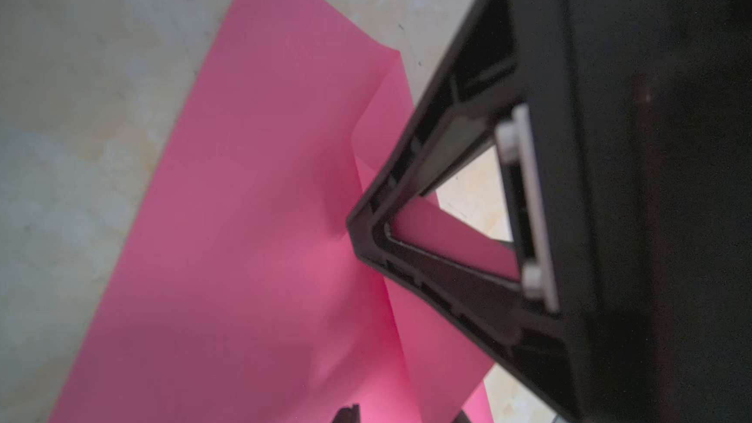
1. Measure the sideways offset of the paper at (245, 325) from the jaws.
Left: 5.1 centimeters
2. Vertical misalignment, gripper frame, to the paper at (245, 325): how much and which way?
Up: 1.9 centimeters
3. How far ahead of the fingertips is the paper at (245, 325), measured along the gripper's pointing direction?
Around 1.7 centimeters
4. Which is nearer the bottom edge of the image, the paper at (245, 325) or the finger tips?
The finger tips
